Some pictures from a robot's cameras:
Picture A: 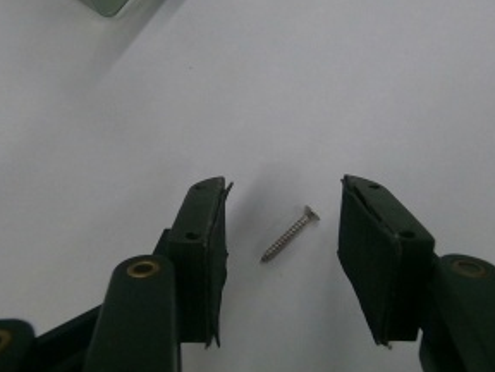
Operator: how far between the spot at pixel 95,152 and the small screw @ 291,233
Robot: 3.0 inches
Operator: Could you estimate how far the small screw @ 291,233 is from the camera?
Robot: 5.1 inches
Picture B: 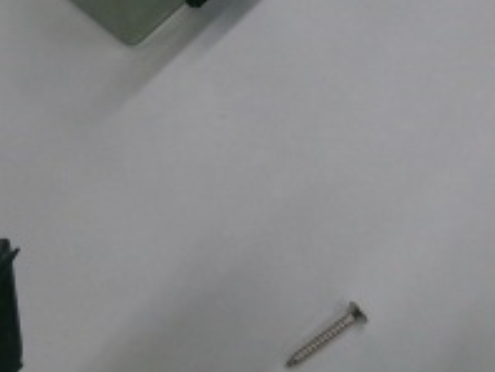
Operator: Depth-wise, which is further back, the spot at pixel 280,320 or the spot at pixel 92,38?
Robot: the spot at pixel 92,38
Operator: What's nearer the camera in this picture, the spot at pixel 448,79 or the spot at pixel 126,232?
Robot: the spot at pixel 126,232
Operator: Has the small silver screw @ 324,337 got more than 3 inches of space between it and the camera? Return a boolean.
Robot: true
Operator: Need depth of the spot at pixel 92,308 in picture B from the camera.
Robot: 5.6 inches
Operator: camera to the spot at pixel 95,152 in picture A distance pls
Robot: 5.3 inches
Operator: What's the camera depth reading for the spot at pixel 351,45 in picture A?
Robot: 5.6 inches
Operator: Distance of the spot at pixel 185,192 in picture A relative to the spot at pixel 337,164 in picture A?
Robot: 2.2 inches
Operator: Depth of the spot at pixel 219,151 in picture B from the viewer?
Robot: 6.4 inches
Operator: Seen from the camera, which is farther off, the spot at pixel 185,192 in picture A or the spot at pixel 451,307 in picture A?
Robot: the spot at pixel 185,192 in picture A
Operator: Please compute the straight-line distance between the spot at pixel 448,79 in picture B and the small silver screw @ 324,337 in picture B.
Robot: 3.6 inches
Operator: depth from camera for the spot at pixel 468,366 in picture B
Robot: 5.7 inches
